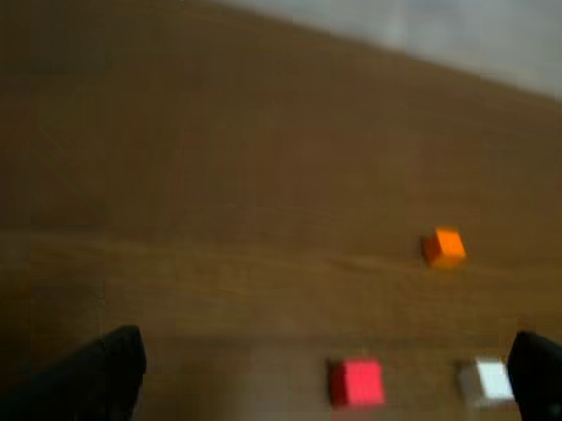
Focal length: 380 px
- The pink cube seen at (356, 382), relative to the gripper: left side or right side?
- Right
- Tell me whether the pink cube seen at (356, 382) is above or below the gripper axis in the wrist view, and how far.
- Down by 14.4 centimeters
